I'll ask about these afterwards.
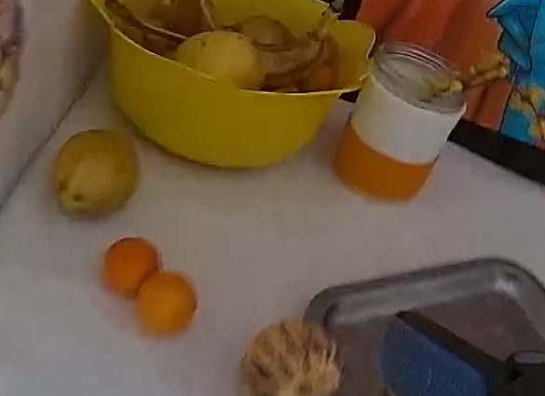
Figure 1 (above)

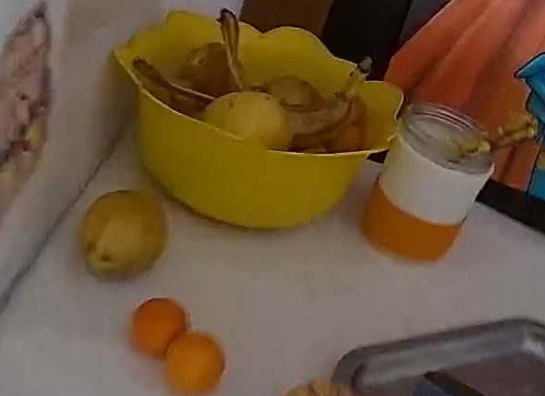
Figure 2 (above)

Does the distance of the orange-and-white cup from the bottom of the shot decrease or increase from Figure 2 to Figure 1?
increase
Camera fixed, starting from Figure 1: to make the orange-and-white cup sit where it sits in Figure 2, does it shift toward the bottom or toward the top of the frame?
toward the bottom
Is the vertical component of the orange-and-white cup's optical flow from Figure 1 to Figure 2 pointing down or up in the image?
down
